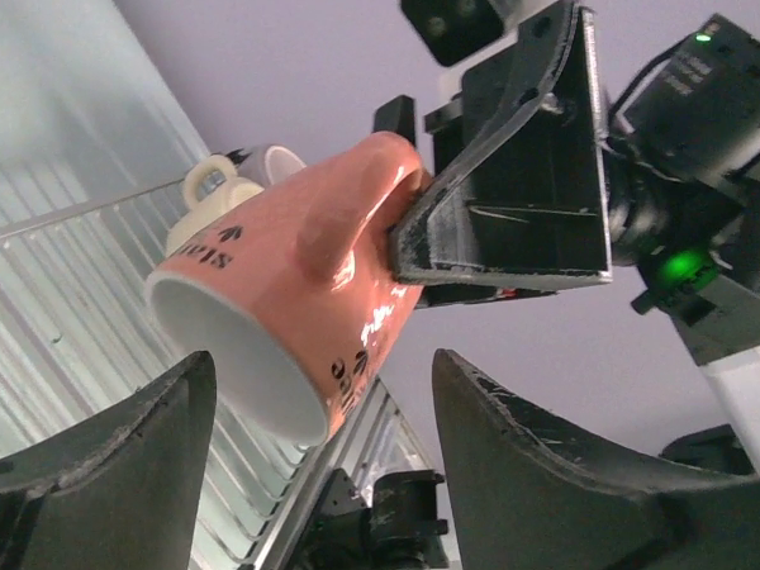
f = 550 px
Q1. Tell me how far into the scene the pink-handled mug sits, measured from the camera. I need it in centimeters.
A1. around 13.2 centimeters

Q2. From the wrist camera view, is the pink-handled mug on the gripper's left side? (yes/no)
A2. yes

